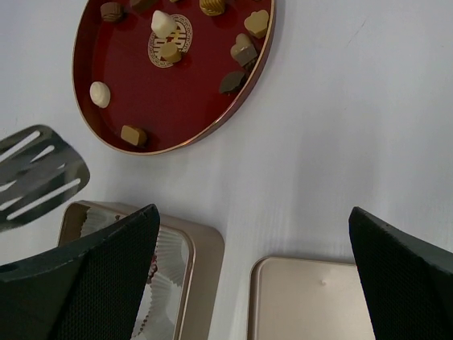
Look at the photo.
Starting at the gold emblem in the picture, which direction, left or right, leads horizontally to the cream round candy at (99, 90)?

left

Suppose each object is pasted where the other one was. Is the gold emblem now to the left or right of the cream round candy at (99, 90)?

left

